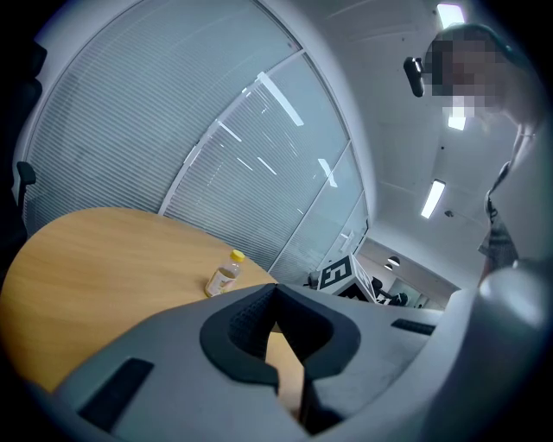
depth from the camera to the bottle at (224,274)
0.349 m.
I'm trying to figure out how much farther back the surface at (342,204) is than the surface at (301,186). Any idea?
0.576 m.
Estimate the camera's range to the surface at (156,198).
0.566 m.
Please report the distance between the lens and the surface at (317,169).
1.176 m.
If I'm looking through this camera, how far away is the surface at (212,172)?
0.702 m.
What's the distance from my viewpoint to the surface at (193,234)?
0.673 m.
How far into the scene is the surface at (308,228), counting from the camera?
1.460 m.
